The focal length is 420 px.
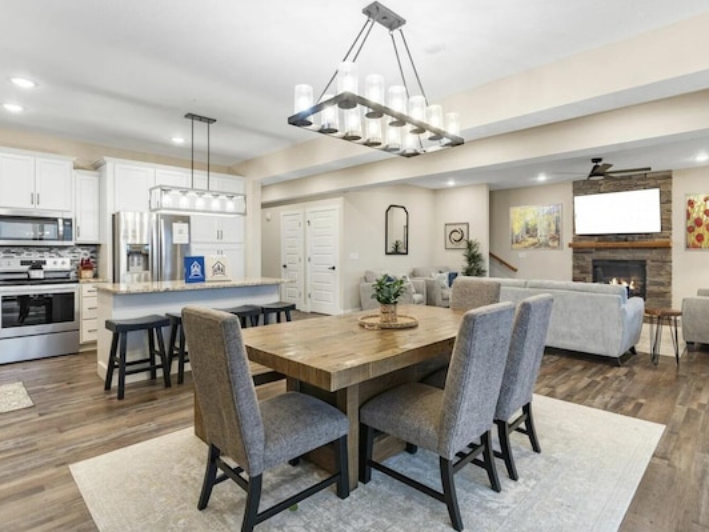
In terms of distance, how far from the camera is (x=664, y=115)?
3.86 metres

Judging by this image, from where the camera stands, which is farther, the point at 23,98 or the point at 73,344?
the point at 73,344

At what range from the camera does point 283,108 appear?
425 cm

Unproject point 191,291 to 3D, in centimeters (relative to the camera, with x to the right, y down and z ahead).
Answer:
(-170, 26, 436)

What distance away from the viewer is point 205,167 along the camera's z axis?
6516mm

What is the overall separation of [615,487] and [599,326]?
260cm

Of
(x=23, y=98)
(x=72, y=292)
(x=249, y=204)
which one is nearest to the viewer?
(x=23, y=98)

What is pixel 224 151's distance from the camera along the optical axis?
602 cm

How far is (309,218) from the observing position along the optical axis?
27.2ft

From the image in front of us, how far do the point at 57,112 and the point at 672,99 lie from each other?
609 cm

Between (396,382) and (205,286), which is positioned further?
(205,286)

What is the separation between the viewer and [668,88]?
2856mm

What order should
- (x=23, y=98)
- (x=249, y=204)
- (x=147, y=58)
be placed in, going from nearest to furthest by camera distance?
1. (x=147, y=58)
2. (x=23, y=98)
3. (x=249, y=204)

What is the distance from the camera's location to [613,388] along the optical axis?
3.71m

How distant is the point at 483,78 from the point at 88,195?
16.4ft

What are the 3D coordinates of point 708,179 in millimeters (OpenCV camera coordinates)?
(6075, -1487, 7052)

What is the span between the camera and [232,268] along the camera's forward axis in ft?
20.5

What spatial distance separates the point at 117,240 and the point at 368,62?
3908 mm

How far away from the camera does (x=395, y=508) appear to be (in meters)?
2.01

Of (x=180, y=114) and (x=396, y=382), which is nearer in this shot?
(x=396, y=382)

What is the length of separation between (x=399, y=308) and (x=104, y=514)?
91.8 inches

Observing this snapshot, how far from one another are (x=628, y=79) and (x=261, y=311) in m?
3.74

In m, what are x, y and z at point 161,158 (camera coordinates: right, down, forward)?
(-2.88, -1.62, 6.26)
